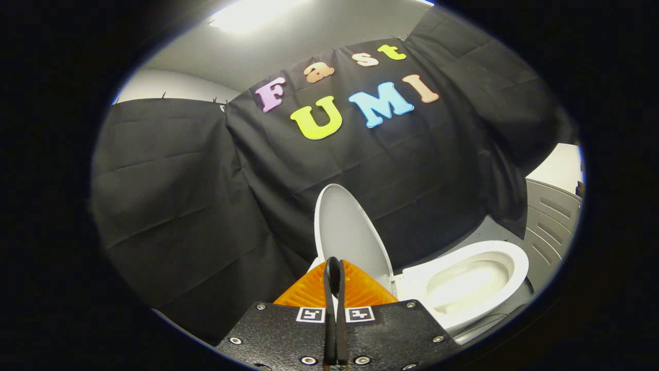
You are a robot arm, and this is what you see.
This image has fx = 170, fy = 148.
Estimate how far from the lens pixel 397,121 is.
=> Roughly 37.2 inches
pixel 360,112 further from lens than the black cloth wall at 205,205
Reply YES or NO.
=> YES
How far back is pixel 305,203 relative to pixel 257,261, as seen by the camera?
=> Roughly 8.0 inches
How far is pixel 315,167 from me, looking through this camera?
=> Roughly 38.7 inches
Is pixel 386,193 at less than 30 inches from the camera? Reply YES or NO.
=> NO
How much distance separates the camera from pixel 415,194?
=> Roughly 39.5 inches
